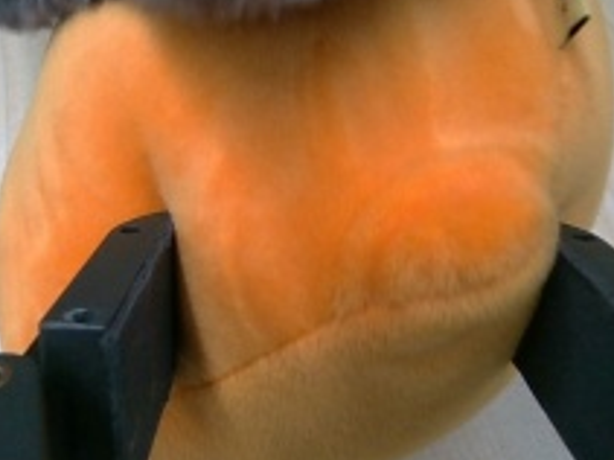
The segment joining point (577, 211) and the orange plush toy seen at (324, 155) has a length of 0.045 m.
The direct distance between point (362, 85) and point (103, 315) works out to 0.041 m.
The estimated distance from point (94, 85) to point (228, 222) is 0.028 m.
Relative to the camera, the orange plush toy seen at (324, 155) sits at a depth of 0.079 m.
